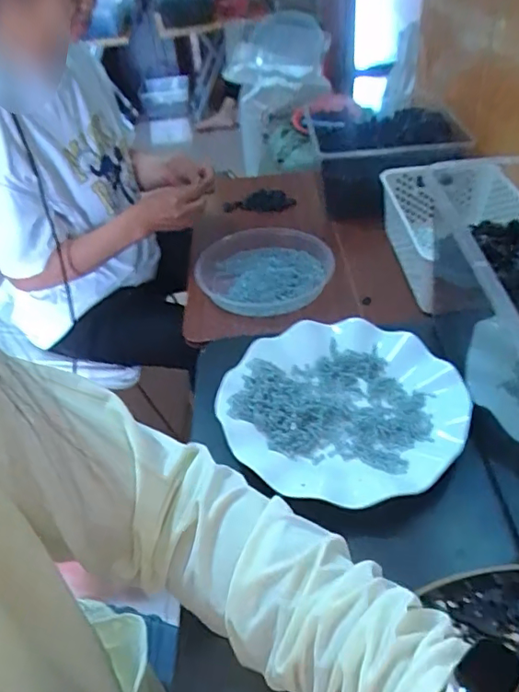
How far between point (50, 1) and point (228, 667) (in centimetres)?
94.0

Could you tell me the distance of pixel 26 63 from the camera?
90.3 centimetres

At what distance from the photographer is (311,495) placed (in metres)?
0.360

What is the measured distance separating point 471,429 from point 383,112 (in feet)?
3.992

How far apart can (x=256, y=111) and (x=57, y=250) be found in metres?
1.195

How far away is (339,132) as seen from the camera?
1.585 meters

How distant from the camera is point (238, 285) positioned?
978 millimetres

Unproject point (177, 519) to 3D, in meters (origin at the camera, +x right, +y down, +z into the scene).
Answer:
(-0.043, 0.090, 0.279)

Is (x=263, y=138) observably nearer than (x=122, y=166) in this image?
No

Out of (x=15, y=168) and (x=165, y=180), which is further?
(x=165, y=180)

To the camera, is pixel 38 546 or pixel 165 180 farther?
pixel 165 180

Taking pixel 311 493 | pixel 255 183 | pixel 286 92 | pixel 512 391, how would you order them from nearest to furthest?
pixel 311 493
pixel 512 391
pixel 255 183
pixel 286 92

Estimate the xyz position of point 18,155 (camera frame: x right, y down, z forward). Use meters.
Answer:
(-0.387, -0.306, 0.869)

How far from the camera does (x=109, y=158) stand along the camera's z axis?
1.081m

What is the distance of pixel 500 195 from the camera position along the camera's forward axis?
1063 mm

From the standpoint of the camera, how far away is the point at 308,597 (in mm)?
249

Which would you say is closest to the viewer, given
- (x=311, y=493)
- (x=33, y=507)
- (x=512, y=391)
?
(x=33, y=507)

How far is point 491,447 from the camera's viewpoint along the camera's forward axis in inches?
14.95

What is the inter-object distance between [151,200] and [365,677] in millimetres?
1044

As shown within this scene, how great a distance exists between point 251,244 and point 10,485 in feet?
2.783

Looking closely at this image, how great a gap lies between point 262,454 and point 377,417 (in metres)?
0.101

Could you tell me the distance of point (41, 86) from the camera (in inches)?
35.91

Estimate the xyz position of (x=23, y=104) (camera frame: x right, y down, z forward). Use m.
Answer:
(-0.403, -0.412, 0.922)
